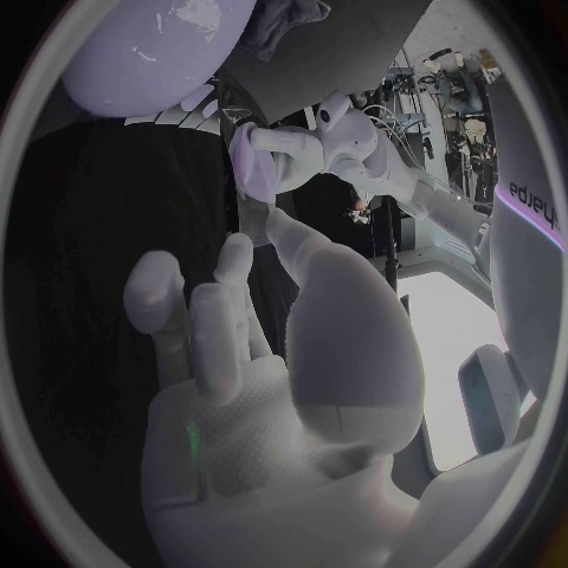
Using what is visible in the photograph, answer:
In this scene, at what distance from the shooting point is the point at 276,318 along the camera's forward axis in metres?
1.58

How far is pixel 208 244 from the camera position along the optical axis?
842 mm

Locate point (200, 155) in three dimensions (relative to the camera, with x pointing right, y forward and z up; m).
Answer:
(-0.485, 0.780, 0.616)

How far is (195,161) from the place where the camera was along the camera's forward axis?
743 mm

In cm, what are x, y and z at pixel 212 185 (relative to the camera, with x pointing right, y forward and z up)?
(-42.9, 88.0, 49.1)

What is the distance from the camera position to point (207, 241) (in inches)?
32.88

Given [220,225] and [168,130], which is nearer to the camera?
[168,130]

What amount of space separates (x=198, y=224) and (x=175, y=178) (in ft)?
0.76

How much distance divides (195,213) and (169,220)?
178 millimetres

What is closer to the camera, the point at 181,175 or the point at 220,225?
the point at 181,175

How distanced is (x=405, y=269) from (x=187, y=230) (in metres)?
2.88

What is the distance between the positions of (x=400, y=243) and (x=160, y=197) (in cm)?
338.6

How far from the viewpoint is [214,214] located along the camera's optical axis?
90.1 centimetres

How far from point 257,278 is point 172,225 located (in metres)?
0.79

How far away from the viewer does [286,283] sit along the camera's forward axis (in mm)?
1978

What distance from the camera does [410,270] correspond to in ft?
6.75

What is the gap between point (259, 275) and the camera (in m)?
1.37

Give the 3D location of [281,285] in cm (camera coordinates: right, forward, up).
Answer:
(0.6, 178.7, -3.1)

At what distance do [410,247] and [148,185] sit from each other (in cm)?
356.2

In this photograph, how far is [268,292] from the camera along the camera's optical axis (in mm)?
1478
